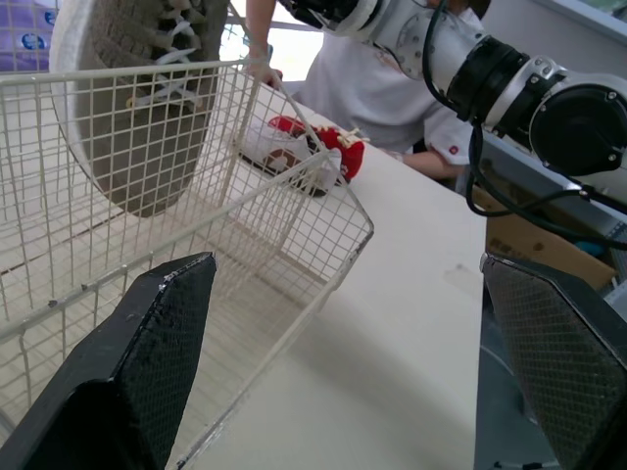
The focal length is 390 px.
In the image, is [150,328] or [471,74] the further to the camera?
[471,74]

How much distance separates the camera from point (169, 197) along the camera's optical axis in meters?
0.321

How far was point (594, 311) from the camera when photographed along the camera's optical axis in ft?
0.218

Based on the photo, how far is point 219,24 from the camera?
25.1 centimetres

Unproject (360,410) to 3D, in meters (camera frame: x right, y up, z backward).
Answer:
(0.035, -0.141, -0.307)

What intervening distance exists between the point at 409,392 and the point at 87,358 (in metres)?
0.329

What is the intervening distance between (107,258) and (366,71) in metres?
0.772

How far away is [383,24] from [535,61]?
0.392ft

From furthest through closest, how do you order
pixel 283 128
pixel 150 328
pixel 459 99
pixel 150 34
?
1. pixel 283 128
2. pixel 459 99
3. pixel 150 34
4. pixel 150 328

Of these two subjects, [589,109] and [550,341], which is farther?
[589,109]

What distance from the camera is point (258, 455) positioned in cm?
25.0

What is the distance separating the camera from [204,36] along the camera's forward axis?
0.817ft

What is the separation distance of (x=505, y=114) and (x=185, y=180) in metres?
0.258

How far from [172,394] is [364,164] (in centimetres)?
67.4

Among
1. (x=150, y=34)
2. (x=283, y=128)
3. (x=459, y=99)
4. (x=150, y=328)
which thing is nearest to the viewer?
(x=150, y=328)

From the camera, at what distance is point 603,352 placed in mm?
60

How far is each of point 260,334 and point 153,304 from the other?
271mm

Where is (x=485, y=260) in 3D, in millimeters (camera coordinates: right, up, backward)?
(44, -7, -99)

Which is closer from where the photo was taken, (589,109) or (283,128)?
(589,109)

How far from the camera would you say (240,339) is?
31.5 cm

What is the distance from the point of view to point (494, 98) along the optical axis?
28.7 centimetres

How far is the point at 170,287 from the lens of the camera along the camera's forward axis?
0.073 m

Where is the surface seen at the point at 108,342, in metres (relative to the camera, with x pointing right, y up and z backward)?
(-0.033, -0.017, -0.060)
